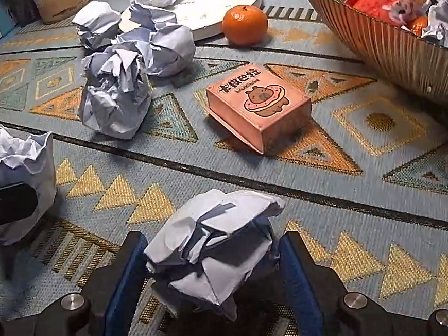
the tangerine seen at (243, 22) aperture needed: 37 mm
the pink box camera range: 178 mm
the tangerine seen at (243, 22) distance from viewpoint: 238 mm
